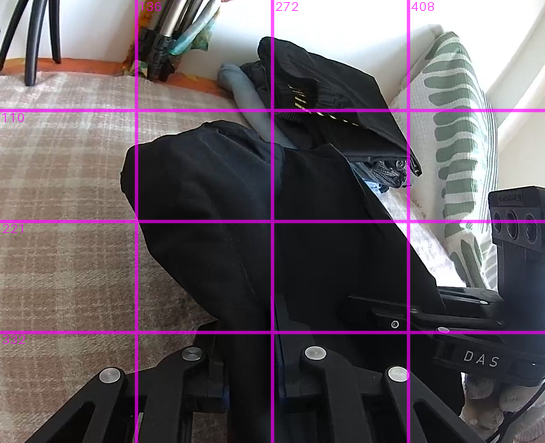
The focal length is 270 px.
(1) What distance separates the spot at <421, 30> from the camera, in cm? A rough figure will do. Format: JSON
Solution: {"estimate_cm": 46}
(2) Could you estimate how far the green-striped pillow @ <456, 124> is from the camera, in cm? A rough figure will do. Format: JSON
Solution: {"estimate_cm": 49}
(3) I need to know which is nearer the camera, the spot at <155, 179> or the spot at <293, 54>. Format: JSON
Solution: {"estimate": "spot at <155, 179>"}
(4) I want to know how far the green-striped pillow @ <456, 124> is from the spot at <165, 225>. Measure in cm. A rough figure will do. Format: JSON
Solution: {"estimate_cm": 65}
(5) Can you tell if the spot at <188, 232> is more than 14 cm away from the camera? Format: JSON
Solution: {"estimate": false}
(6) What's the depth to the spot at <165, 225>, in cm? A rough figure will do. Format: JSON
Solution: {"estimate_cm": 10}
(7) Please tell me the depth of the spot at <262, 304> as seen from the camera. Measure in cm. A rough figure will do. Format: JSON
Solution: {"estimate_cm": 11}
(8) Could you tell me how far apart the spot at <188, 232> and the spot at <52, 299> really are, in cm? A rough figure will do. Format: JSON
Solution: {"estimate_cm": 9}
